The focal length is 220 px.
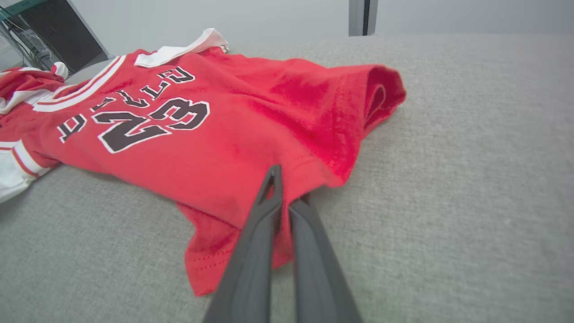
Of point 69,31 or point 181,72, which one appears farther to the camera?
point 69,31

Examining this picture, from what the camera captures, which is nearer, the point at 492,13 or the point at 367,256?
the point at 367,256

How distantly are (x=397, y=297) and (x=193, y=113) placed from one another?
0.641 feet

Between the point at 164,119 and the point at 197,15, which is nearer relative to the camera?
the point at 164,119

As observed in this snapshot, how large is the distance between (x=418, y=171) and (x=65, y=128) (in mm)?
288

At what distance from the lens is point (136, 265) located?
0.13 metres

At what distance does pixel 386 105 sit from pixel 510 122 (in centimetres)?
8.4

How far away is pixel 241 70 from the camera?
0.24m

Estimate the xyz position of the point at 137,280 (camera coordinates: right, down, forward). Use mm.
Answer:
(-85, 70, 123)

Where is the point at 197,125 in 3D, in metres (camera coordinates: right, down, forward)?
(-0.071, -0.027, 0.179)

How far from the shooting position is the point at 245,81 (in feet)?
0.71

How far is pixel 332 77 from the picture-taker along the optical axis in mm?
142

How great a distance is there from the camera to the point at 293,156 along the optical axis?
0.376 feet

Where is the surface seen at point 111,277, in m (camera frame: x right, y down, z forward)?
(-0.105, 0.072, 0.127)

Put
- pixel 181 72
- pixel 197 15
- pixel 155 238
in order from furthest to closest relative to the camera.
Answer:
pixel 197 15 → pixel 181 72 → pixel 155 238

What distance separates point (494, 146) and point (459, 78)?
8.3cm

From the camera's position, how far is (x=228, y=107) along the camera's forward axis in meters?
0.18

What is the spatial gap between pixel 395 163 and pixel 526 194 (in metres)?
0.07

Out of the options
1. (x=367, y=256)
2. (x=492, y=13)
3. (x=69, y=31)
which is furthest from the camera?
(x=69, y=31)

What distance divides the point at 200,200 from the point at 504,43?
34.1 cm

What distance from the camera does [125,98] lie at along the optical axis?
0.24m

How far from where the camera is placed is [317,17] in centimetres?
53.8

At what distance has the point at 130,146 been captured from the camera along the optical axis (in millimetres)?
158
